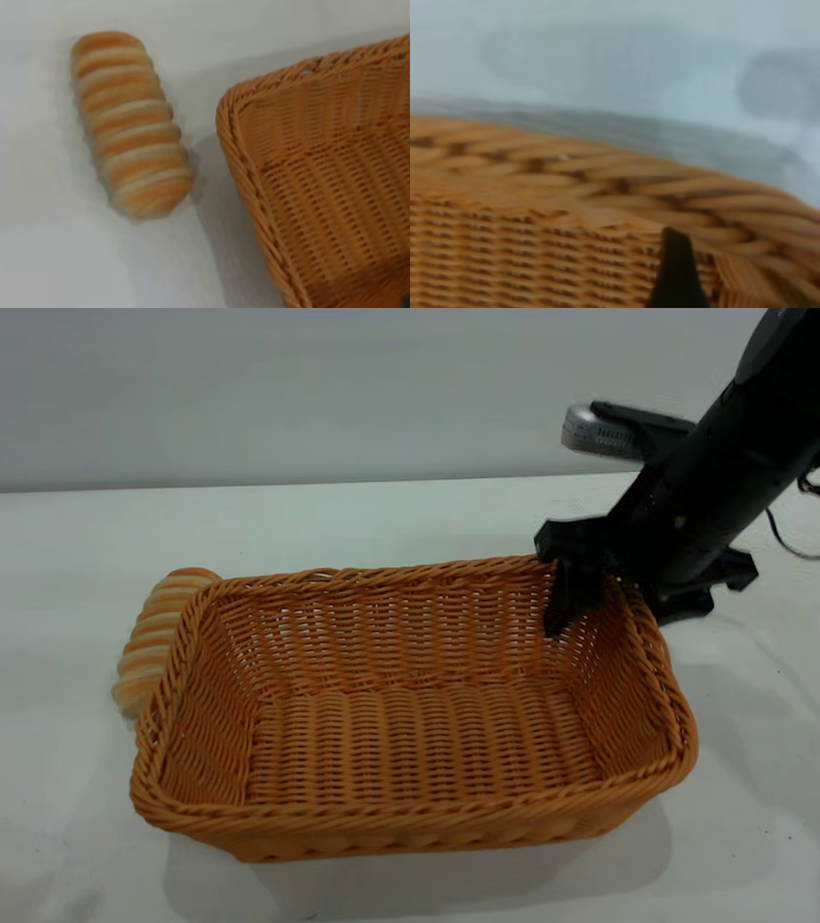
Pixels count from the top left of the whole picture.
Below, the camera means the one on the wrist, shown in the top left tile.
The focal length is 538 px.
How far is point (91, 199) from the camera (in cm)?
39.6
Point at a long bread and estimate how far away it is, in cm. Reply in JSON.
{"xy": [130, 133], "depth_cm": 38.0}
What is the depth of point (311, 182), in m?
0.446
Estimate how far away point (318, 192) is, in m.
0.446
